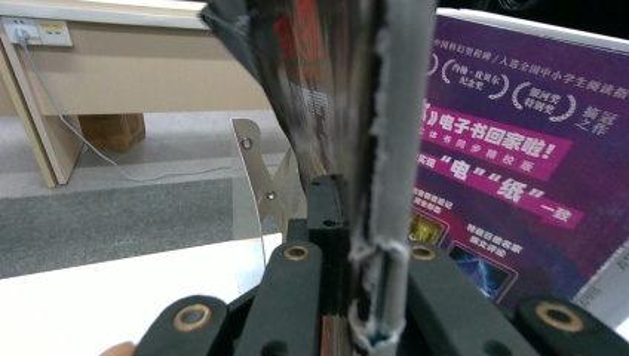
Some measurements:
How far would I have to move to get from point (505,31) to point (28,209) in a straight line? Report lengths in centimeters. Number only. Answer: 165.8
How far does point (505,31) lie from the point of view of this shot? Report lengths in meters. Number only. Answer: 0.165
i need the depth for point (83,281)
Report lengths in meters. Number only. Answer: 0.306
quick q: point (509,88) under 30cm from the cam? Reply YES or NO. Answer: YES.
